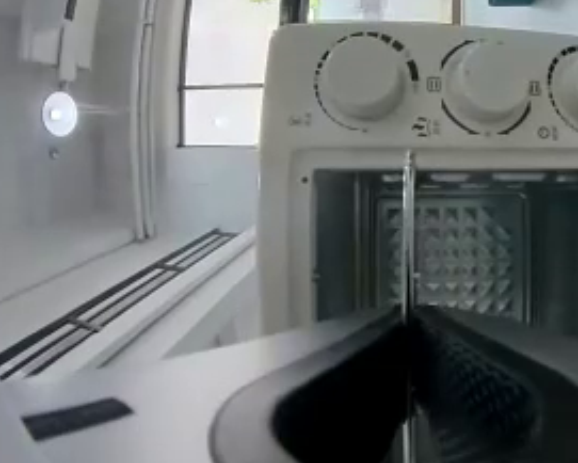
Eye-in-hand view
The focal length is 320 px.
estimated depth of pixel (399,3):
12 feet
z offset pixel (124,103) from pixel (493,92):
15 feet
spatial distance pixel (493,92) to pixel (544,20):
7 feet
